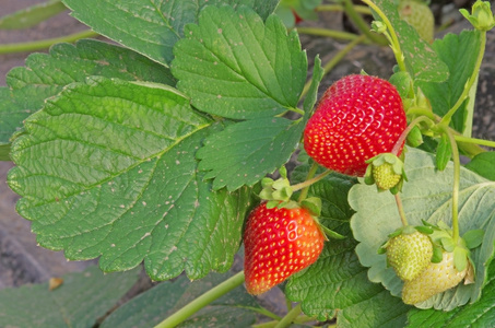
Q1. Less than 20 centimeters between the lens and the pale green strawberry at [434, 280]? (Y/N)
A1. N.

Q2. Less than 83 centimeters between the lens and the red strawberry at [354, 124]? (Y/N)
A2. Y.

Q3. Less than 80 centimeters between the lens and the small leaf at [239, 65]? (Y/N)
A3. Y.

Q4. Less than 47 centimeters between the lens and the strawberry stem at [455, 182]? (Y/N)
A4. Y.

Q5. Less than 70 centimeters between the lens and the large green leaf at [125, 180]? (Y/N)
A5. Y.

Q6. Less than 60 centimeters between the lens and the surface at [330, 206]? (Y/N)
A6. Y.

